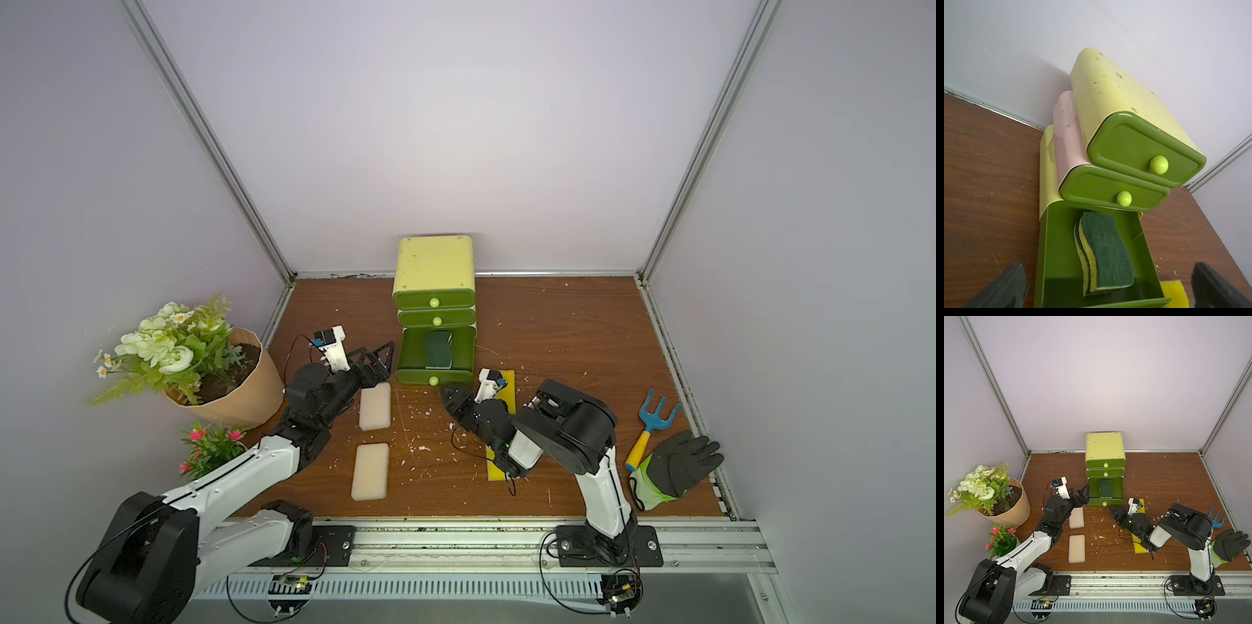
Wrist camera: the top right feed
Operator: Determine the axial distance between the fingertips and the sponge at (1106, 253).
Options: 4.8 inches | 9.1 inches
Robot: 4.8 inches
